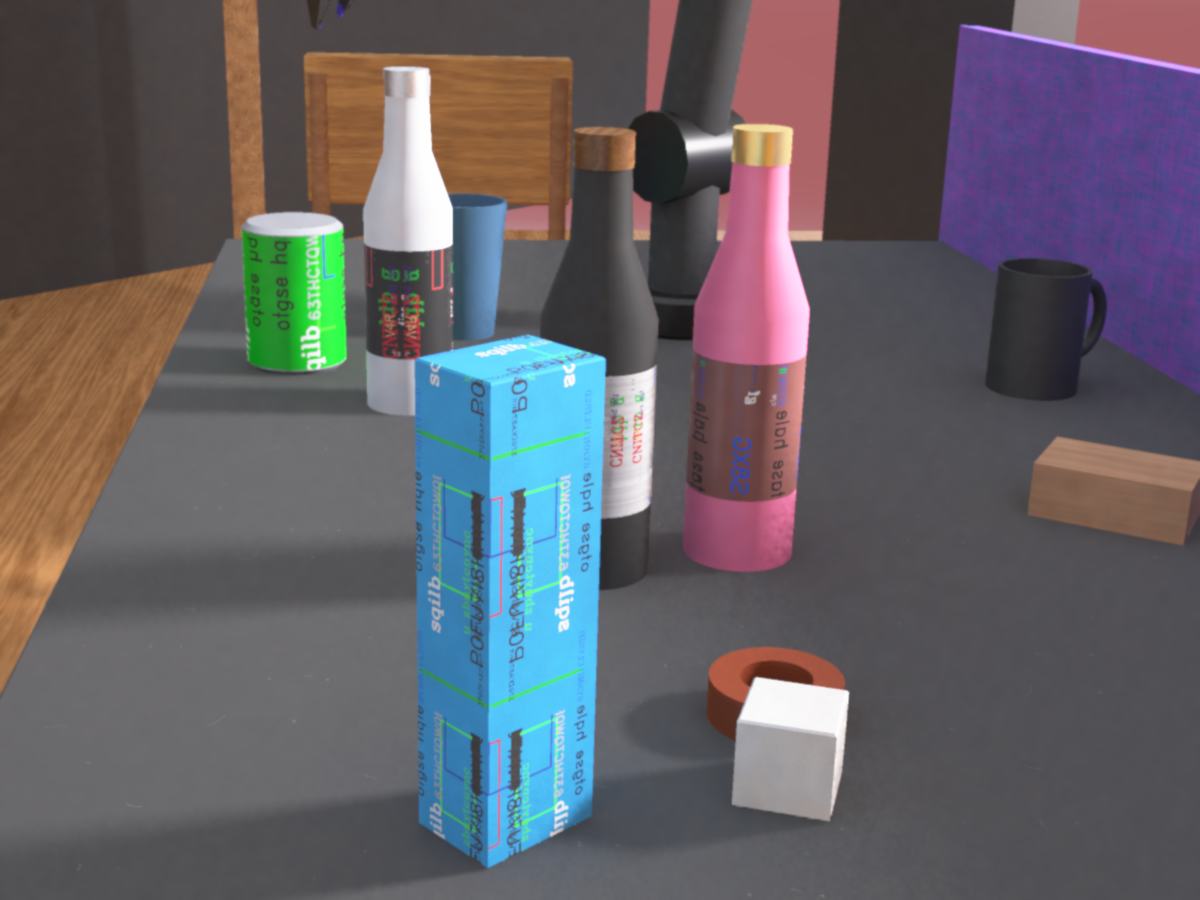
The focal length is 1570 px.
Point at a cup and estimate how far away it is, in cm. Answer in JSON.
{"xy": [476, 263], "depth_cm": 125.2}
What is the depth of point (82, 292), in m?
4.500
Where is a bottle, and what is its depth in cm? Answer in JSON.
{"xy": [406, 249], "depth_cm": 104.5}
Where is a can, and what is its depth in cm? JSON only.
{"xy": [294, 293], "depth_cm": 114.3}
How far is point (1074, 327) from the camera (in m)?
1.147
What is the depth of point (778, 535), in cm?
84.0
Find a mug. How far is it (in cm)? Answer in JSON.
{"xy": [1042, 327], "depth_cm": 114.2}
